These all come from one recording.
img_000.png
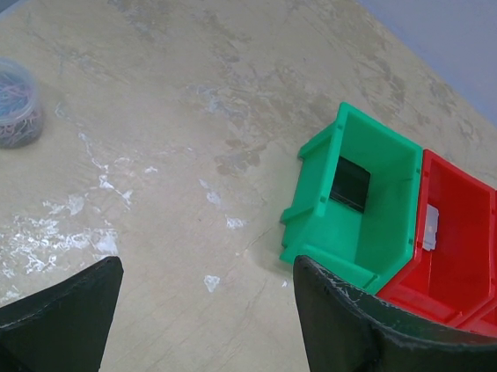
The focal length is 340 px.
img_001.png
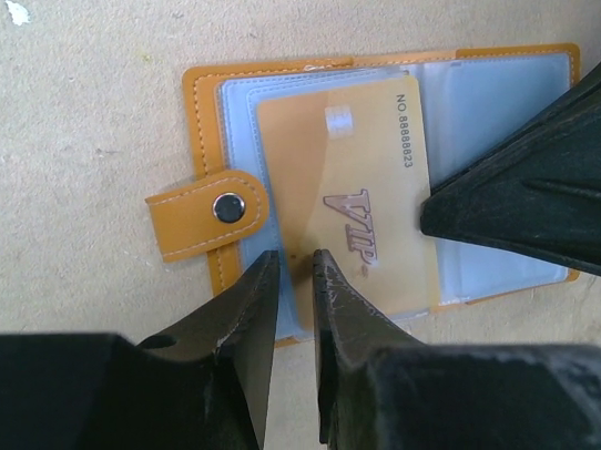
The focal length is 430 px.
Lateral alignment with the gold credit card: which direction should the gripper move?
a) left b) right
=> b) right
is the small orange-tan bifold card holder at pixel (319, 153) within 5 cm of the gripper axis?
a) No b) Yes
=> b) Yes
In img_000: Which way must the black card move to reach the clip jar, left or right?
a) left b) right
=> a) left
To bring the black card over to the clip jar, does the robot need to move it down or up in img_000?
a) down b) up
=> b) up
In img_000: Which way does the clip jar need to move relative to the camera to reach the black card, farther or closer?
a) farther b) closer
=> a) farther
